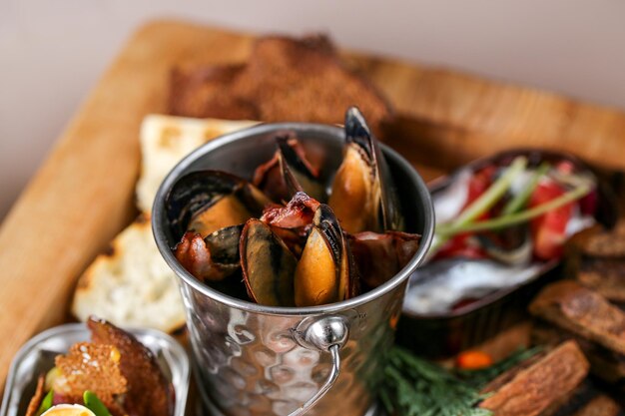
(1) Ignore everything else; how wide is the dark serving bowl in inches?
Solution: 2.7
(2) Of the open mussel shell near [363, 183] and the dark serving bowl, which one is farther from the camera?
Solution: dark serving bowl
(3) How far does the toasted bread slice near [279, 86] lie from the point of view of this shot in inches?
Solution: 23.0
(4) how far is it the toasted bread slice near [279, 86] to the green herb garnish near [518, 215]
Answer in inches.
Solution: 5.1
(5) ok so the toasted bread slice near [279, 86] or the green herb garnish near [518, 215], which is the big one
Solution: toasted bread slice
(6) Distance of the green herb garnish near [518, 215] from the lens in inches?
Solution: 21.7
